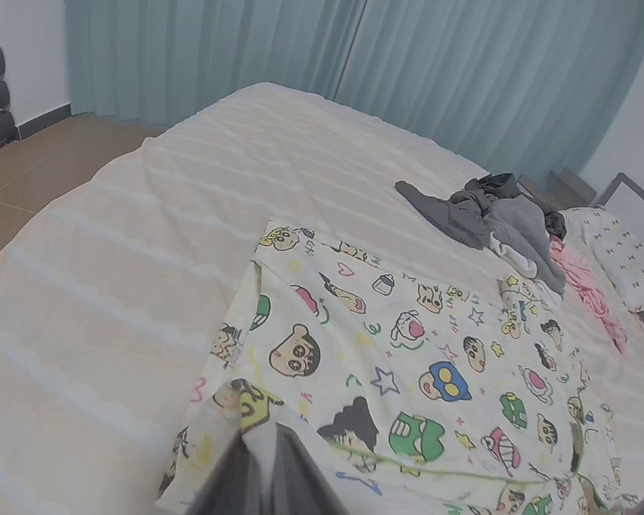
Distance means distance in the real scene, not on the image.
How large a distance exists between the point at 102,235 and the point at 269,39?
1467 mm

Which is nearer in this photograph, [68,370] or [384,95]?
[68,370]

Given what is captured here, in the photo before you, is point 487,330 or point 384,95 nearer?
point 487,330

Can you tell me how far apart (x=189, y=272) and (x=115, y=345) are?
0.331 ft

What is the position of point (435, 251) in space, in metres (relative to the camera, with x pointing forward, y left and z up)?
(0.456, -0.186, 0.012)

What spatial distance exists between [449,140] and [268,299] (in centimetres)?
165.6

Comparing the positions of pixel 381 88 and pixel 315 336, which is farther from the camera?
pixel 381 88

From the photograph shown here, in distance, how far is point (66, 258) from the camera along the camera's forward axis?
0.672 ft

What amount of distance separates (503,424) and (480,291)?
8.45 inches

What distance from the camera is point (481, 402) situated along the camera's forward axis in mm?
249

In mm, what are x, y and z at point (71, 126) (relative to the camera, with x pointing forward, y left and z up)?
(1249, 1536, 896)

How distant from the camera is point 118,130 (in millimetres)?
1348

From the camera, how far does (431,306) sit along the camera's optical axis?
1.134ft

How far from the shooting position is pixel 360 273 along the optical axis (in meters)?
0.336

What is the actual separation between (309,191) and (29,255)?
39.2 centimetres

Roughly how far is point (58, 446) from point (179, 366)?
104 millimetres

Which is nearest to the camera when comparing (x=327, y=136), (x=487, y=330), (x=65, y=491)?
(x=65, y=491)

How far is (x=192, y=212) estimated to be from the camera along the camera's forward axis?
1.048ft

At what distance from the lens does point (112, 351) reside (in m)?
0.165

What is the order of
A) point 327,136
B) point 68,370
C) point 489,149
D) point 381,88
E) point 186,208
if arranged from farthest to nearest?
1. point 489,149
2. point 381,88
3. point 327,136
4. point 186,208
5. point 68,370

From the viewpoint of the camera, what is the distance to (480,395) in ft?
0.842

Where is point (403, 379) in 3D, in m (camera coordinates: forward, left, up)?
(0.237, -0.076, -0.107)

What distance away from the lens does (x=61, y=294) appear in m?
0.177
